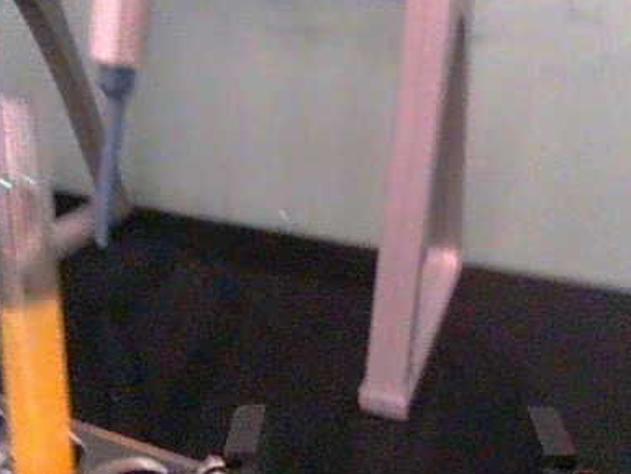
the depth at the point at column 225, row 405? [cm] The depth is 34.6 cm.
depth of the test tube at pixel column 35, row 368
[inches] Depth: 8.2 in.
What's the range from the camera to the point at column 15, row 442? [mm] 213 mm.
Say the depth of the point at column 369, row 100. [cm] Around 45.5 cm.
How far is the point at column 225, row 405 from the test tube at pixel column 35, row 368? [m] Around 0.150 m.
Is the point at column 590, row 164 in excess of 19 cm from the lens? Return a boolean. true
